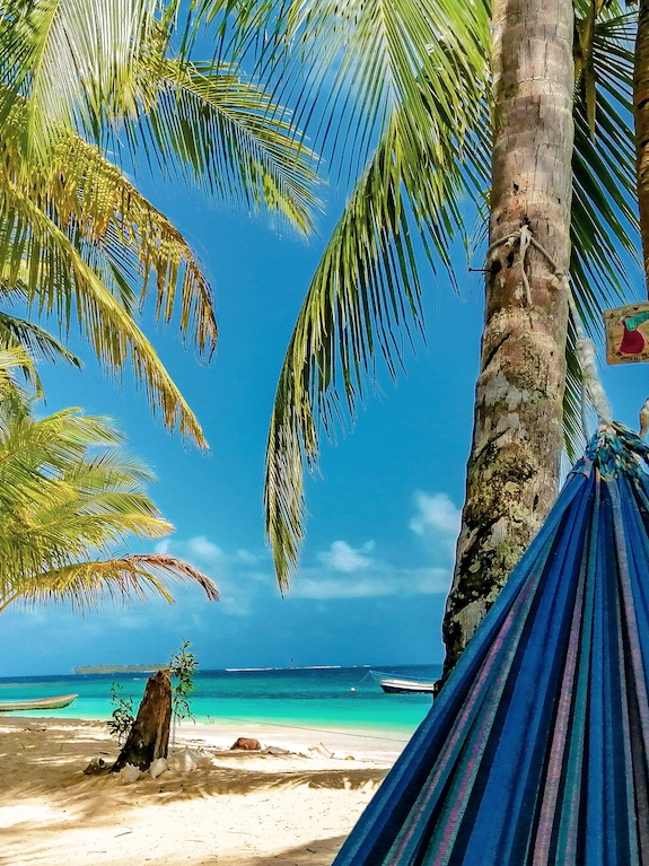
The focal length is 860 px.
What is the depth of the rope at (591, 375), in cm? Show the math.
Edge pixels: (580, 335), (603, 424)
Real span: about 13.4 cm
Span in the image = sqrt((603 - 580)^2 + (424 - 335)^2) = 92 px
Distance from the camera = focal length * real span / span in the image = 860 * 13.4 / 92 = 125.3 cm
